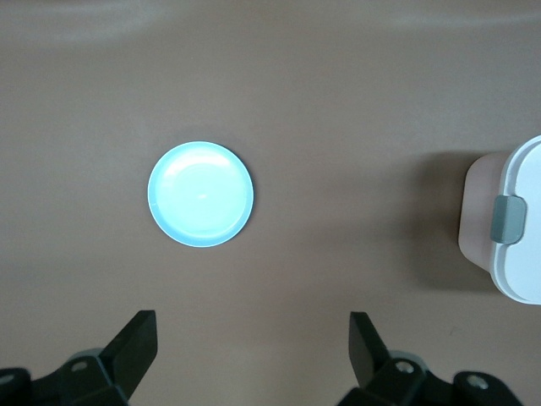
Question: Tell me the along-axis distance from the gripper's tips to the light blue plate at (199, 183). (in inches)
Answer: 16.8

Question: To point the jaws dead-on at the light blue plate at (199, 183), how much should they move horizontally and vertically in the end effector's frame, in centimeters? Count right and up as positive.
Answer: (-12.1, 6.5)

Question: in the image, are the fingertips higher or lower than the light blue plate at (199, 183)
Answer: lower

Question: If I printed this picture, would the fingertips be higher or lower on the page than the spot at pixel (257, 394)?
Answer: higher

